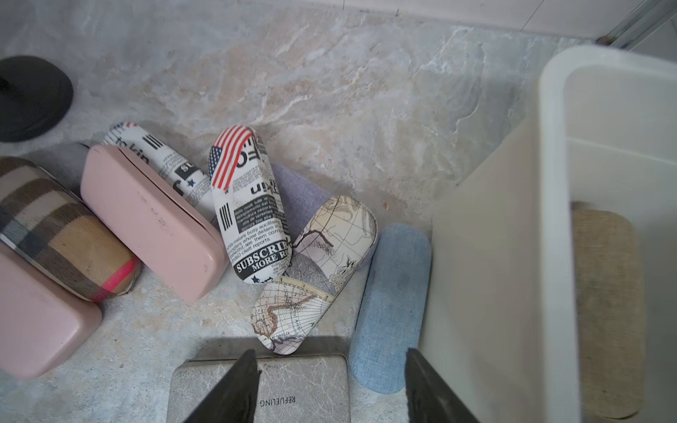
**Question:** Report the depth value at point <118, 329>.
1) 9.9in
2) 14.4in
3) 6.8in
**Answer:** 1

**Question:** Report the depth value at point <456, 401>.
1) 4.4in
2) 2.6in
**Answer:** 2

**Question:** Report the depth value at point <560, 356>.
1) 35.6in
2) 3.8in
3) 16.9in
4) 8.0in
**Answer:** 2

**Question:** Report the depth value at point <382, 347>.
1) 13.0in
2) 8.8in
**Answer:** 2

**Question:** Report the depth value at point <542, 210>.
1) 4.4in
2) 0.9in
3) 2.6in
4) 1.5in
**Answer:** 1

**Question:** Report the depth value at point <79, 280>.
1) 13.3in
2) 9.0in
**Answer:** 2

